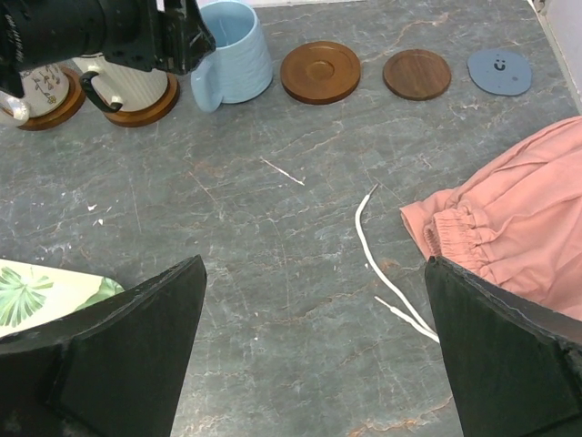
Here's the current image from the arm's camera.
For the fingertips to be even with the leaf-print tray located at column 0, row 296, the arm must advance 0.117 m.
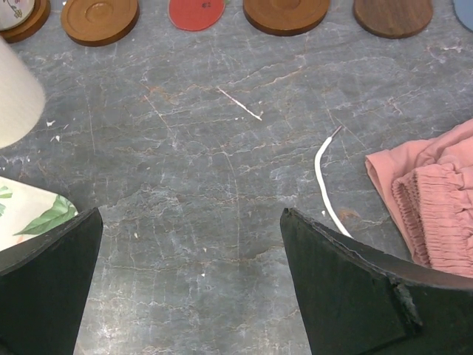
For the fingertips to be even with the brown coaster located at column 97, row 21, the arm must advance 0.359 m.
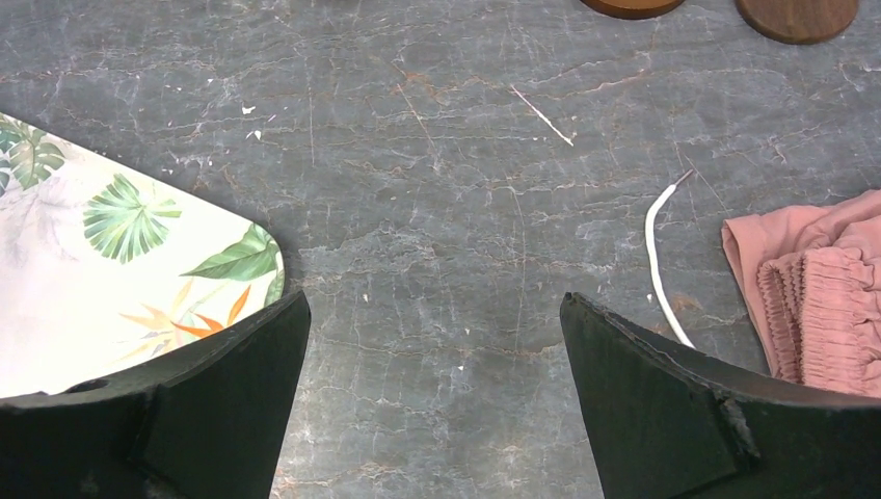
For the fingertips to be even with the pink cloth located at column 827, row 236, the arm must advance 0.103 m.
